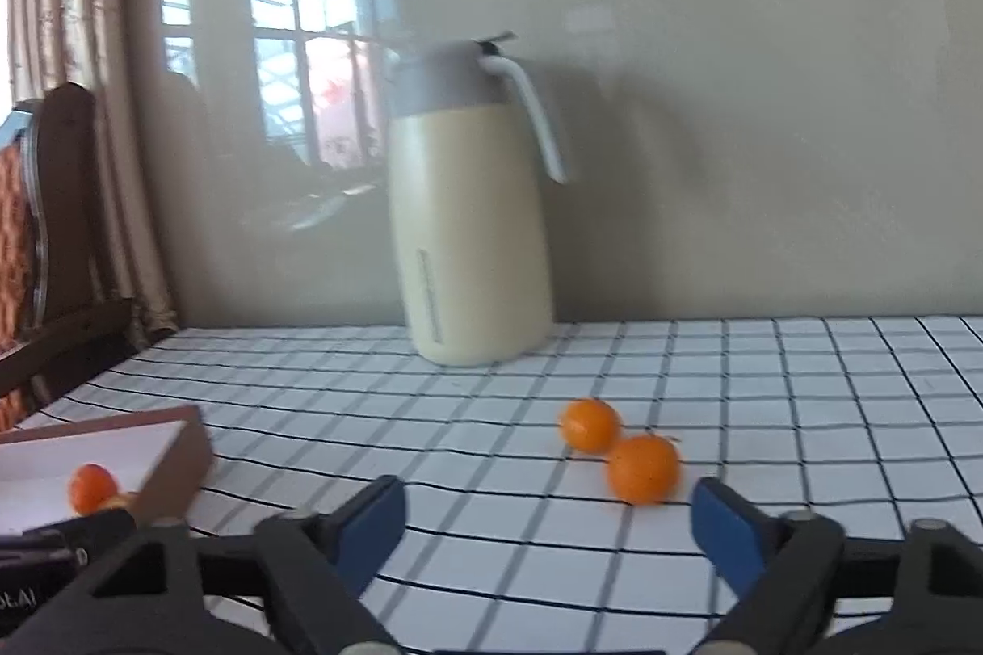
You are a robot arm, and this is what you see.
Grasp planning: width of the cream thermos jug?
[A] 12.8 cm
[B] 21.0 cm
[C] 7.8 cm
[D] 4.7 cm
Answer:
[A]
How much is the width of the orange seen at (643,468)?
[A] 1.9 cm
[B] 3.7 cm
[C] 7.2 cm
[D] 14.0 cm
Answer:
[B]
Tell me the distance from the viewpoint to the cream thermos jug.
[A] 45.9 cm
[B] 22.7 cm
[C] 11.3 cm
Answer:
[A]
